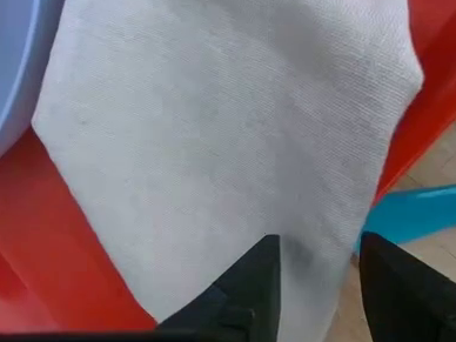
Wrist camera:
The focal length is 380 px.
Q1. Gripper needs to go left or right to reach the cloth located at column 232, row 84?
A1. left

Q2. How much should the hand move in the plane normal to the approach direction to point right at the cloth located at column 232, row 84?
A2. Left: 2.7 cm, then up: 4.3 cm.

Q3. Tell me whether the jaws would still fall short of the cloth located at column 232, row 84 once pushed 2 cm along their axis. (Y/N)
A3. Y.

